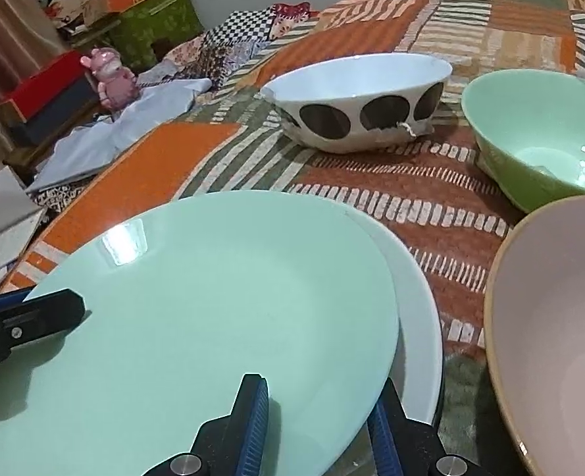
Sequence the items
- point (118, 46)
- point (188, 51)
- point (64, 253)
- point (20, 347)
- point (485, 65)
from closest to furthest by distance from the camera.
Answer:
point (20, 347)
point (64, 253)
point (485, 65)
point (188, 51)
point (118, 46)

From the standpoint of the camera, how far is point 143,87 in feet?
3.561

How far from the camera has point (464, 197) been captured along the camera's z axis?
8.75 inches

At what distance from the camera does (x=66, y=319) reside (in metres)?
0.171

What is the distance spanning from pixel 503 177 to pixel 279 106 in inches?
5.99

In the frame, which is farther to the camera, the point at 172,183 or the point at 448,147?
the point at 172,183

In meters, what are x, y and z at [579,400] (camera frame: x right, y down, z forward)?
(0.113, 0.061, 0.122)

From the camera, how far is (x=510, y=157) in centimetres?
17.4

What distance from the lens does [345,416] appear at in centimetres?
10.4

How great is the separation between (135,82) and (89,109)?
17.5cm

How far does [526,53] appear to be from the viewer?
0.343 m

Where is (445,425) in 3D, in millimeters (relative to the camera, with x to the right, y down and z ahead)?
(57, 69, 132)

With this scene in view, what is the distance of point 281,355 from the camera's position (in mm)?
140

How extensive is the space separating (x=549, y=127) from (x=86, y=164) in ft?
2.743

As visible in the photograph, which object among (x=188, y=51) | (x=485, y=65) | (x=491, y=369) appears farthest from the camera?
(x=188, y=51)

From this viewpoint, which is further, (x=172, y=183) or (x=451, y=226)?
(x=172, y=183)

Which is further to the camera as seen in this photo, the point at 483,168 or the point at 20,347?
the point at 483,168

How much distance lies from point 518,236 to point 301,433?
100mm

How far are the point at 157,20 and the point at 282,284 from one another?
5.728ft

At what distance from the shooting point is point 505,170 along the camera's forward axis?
0.188 meters

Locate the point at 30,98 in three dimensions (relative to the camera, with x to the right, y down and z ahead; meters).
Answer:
(-0.761, -0.432, 0.962)

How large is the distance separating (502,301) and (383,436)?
0.058m

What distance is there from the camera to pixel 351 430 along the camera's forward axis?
0.098 metres
